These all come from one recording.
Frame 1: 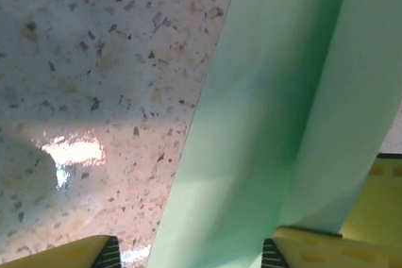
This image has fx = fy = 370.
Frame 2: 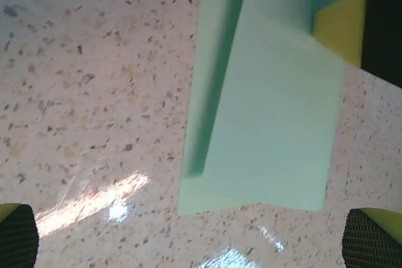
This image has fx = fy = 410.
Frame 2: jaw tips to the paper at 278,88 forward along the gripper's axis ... 142 millimetres
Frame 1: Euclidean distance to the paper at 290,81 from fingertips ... 84 millimetres
